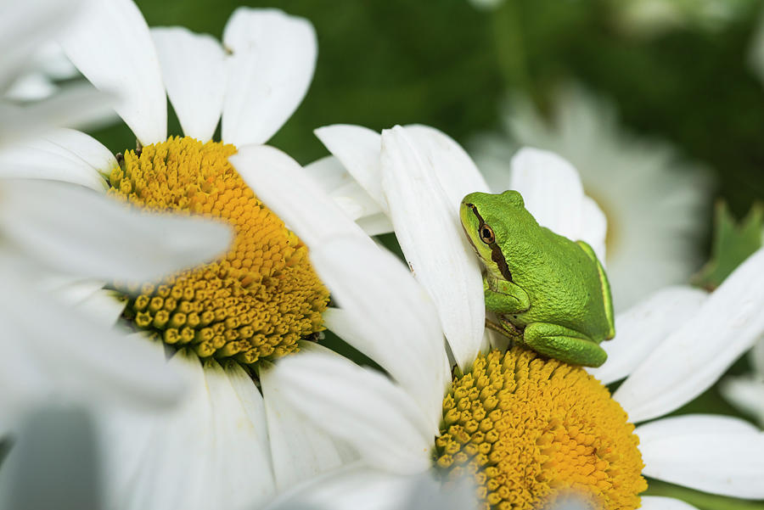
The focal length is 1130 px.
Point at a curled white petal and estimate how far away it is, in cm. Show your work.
Position in the image: (265, 71)
Opposite edges: (246, 142), (280, 12)
Size in pixels = sqrt((280 - 246)^2 + (142 - 12)^2) = 134 px
Real size: about 1.4 cm
Distance from the camera = focal length * real size / size in pixels = 1130 * 1.4 / 134 = 11.8 cm
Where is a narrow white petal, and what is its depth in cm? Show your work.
Position in the image: (435, 240)
Opposite edges: (394, 128), (474, 359)
Size in pixels = sqrt((474 - 394)^2 + (359 - 128)^2) = 244 px
Real size: about 2.2 cm
Distance from the camera = focal length * real size / size in pixels = 1130 * 2.2 / 244 = 10.2 cm
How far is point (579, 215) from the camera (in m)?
0.12
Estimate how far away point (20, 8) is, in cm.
7.7
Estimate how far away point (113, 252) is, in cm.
7.4
